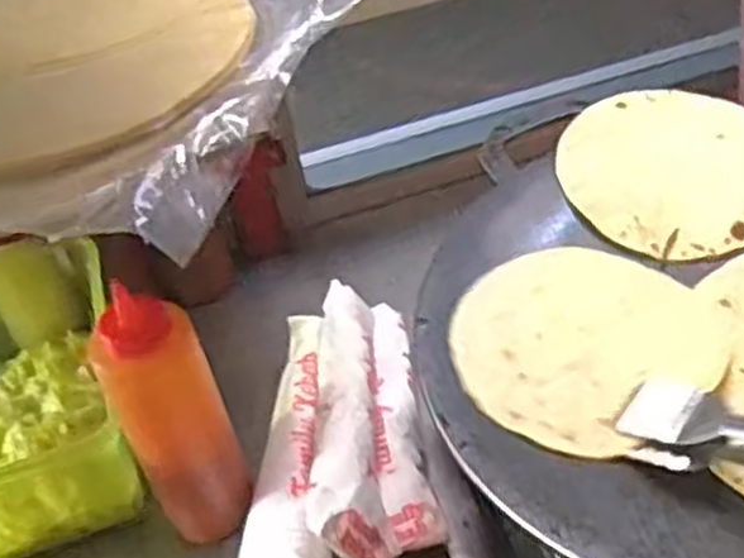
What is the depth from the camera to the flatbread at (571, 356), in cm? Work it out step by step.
Opposite edges: (450, 356), (729, 356)
Physical size across the line of sight ~ 15.4 cm
Apparent size = 729 - 450 = 279 px
Focal length ~ 940 px
Depth = focal length * physical size / apparent size = 940 * 15.4 / 279 = 51.9 cm
